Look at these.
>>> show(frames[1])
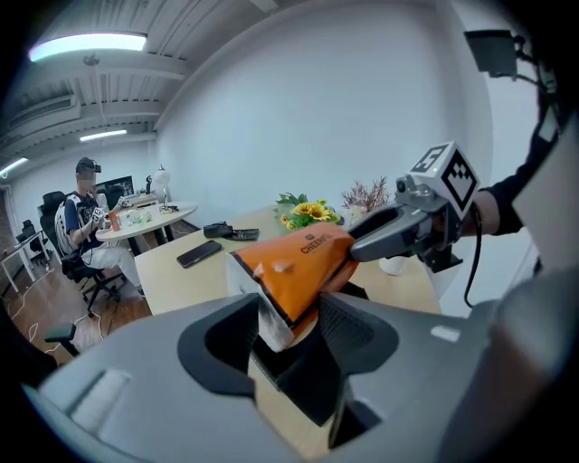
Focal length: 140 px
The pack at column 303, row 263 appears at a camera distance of 11.5 centimetres.
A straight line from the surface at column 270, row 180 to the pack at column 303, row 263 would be 118.1 centimetres long.
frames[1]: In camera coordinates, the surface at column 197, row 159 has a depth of 164.4 centimetres.
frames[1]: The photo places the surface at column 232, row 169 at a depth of 136.3 centimetres.
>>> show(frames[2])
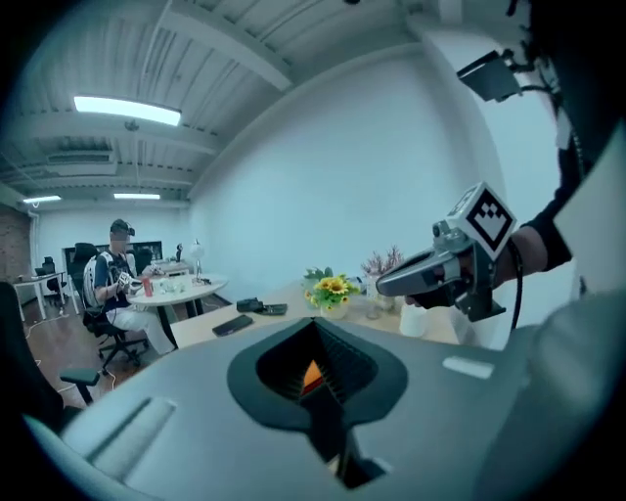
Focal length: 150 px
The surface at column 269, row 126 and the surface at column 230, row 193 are 110.0 centimetres apart.
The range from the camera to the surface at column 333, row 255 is 118.8 centimetres.
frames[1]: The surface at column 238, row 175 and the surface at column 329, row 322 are 153.4 centimetres apart.
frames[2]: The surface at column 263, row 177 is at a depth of 156.1 centimetres.
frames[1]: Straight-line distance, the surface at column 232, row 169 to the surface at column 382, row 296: 160.2 centimetres.
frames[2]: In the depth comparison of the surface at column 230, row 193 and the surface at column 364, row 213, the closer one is the surface at column 364, row 213.
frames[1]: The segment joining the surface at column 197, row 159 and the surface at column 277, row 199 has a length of 149.6 centimetres.
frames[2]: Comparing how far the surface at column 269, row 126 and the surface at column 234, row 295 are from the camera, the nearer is the surface at column 269, row 126.
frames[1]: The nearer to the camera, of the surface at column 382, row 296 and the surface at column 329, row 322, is the surface at column 329, row 322.
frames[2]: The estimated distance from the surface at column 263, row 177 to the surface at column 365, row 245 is 134.0 centimetres.
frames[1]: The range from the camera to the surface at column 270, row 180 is 118.2 centimetres.
